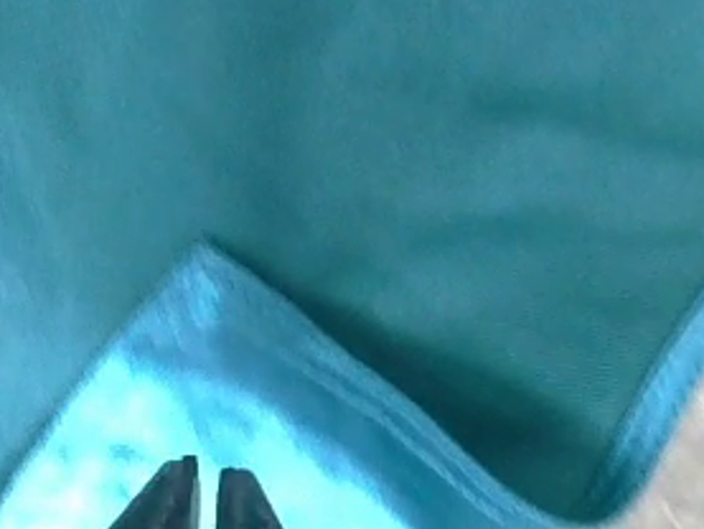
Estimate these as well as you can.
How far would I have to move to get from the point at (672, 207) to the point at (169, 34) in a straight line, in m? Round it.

0.08 metres

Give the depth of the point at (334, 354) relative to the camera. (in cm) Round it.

17 centimetres

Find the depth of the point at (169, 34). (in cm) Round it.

13 centimetres

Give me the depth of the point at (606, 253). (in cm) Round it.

16 centimetres

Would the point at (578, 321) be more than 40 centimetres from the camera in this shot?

no

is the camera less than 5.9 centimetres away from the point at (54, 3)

no

